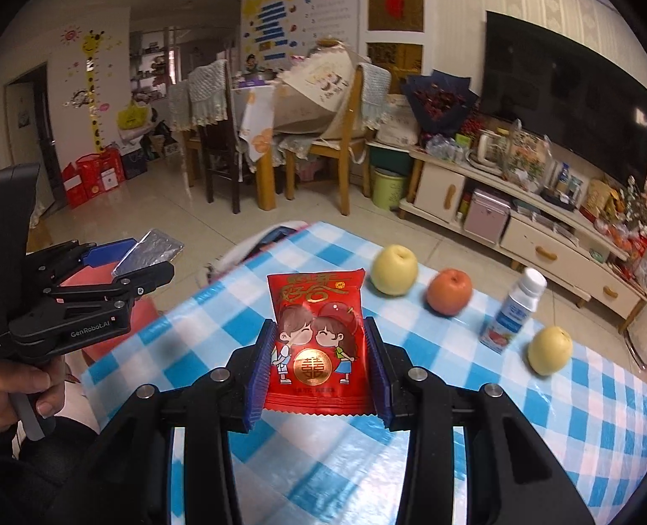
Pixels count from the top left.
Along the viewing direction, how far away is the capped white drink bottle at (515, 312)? 280 mm.
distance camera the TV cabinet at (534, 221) 993 mm.
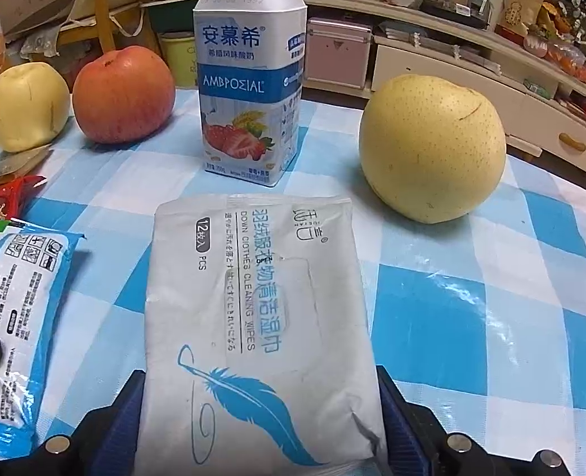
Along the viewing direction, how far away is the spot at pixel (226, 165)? 193 mm.
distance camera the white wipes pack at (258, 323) 117 mm.
